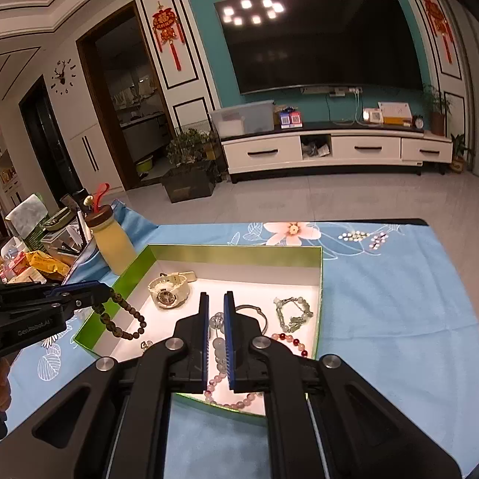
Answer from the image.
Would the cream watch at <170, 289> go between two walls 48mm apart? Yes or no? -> no
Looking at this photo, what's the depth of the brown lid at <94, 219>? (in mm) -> approx. 383mm
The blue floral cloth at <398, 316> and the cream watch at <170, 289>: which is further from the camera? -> the cream watch
